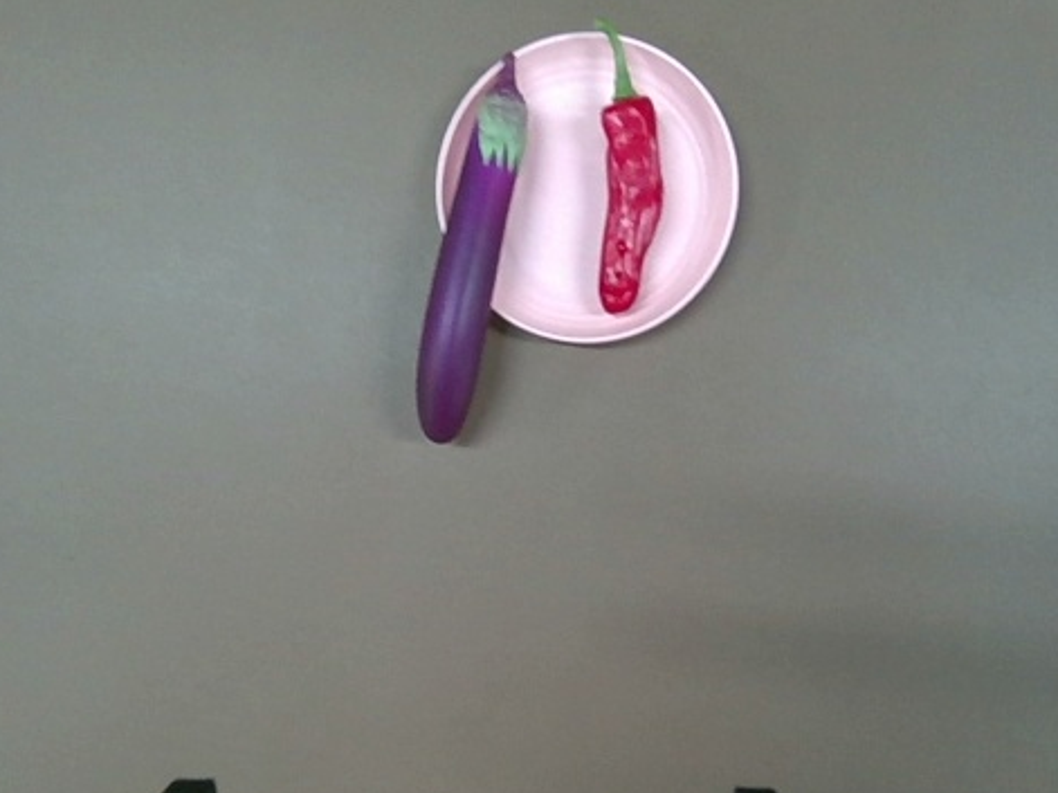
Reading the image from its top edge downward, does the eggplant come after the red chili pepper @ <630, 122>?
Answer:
Yes.
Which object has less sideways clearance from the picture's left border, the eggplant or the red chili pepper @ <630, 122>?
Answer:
The eggplant.
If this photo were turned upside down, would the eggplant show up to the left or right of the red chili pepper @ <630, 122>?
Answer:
Right.
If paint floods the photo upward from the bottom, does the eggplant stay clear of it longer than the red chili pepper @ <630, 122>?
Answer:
No.
